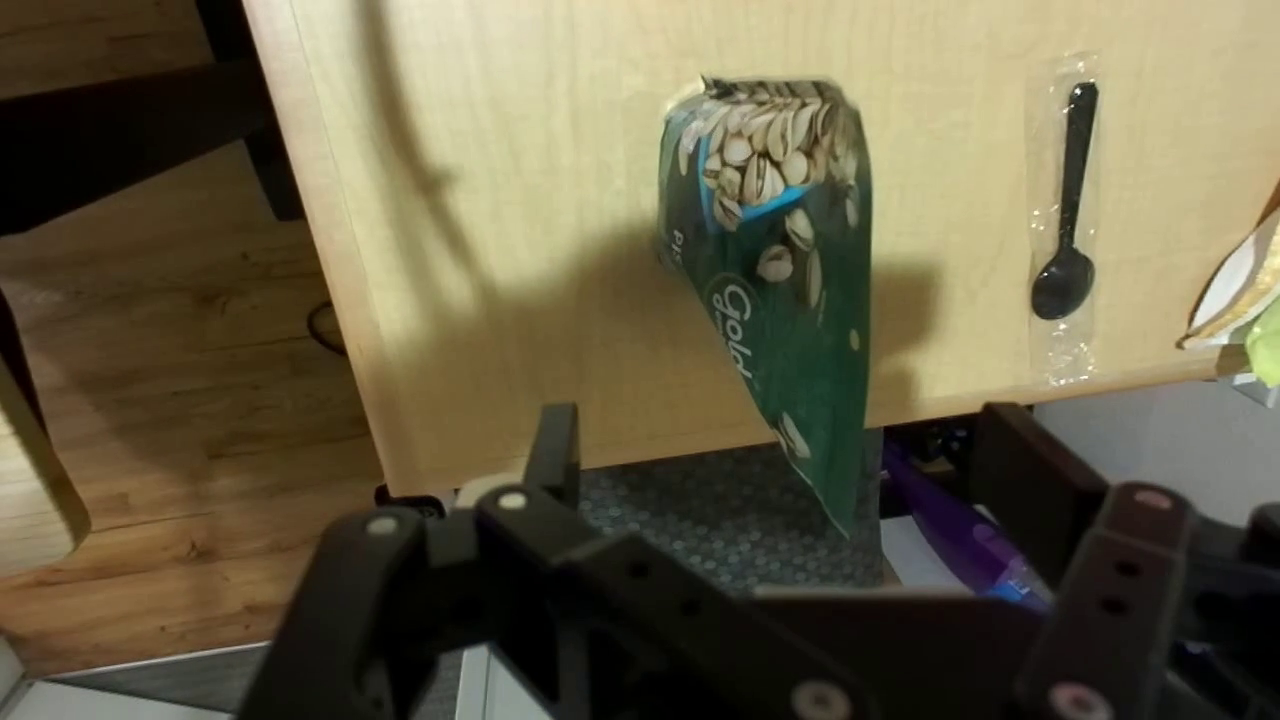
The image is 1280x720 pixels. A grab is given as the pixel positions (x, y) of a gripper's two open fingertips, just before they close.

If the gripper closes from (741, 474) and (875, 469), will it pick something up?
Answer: No

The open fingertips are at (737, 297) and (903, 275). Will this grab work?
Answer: Yes

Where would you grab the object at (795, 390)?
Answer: [[710, 354], [889, 461]]

